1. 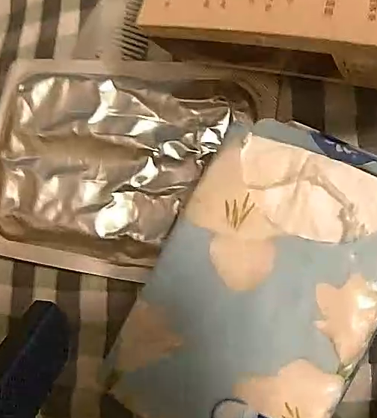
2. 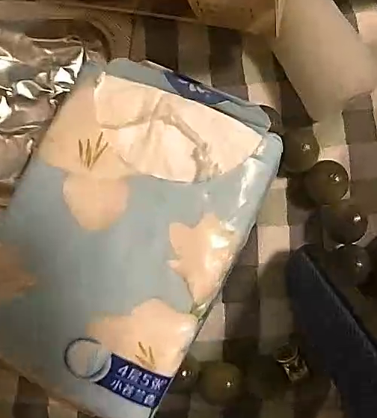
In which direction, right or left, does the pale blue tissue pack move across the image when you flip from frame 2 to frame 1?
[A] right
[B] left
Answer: [A] right
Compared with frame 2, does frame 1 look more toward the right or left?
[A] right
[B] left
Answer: [B] left
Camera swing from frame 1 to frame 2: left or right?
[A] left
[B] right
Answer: [B] right
